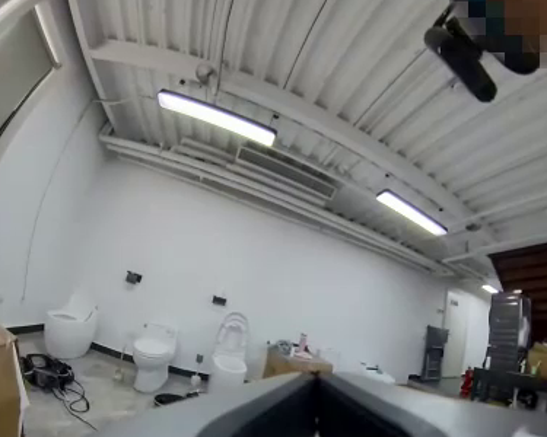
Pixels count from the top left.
Q: What distance separates the ceiling lights at column 215, row 118 from the camera? (in meters)
A: roughly 1.99 meters
Q: By how much does the camera's distance to the point at column 180, row 315 exceed its distance to the point at column 194, row 394? (in meters)
A: roughly 0.98 meters
Q: Which of the point at column 483, row 112 and the point at column 339, row 156 is at the greater distance from the camera?
A: the point at column 339, row 156
Q: Let me check the distance from the ceiling lights at column 215, row 118 to the point at column 194, row 394. (in meters)
A: roughly 2.43 meters
Q: farther from camera: the point at column 416, row 211 or the point at column 299, row 287?
A: the point at column 299, row 287
Q: Estimate the camera's range to the point at column 324, row 233. (in meters)
A: roughly 3.35 meters
